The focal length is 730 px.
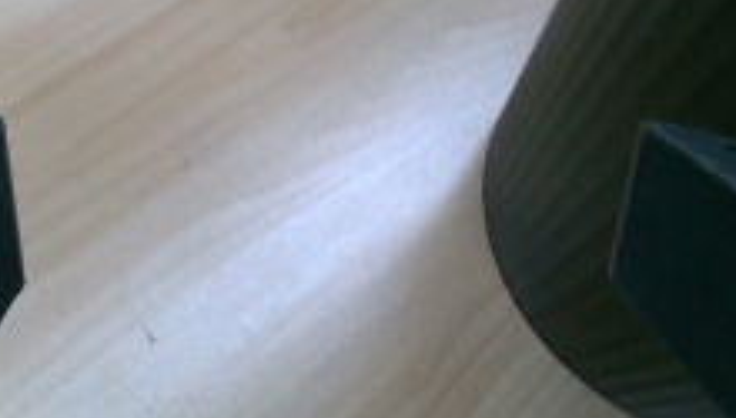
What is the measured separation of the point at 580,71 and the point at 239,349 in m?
0.167

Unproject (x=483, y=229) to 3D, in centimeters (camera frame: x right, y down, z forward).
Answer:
(4.9, 0.8, 33.0)

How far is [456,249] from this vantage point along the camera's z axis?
32.4 centimetres

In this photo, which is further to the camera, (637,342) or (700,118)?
(637,342)

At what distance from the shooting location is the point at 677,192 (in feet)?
0.318

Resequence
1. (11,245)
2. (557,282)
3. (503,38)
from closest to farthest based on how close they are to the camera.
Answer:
(11,245)
(557,282)
(503,38)

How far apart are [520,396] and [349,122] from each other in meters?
0.139

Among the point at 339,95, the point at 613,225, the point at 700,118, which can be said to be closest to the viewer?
the point at 700,118

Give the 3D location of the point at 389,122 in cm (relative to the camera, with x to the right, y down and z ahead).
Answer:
(0.9, -4.1, 34.3)

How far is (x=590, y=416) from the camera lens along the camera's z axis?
0.306 metres

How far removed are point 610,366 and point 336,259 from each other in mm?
113

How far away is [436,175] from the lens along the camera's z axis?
0.336m

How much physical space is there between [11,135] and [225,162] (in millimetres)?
100

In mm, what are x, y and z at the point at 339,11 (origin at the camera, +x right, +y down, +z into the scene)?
(-15, -100, 363)

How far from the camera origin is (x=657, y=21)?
187 mm

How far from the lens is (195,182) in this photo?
31.8cm

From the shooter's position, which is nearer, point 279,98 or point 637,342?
point 637,342

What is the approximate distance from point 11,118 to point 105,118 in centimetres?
4.4

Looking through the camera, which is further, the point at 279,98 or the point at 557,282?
the point at 279,98

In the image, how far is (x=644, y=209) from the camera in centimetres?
10.4

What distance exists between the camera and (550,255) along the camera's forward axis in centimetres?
27.4

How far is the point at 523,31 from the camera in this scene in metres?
0.373

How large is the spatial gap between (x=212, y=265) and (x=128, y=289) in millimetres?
36
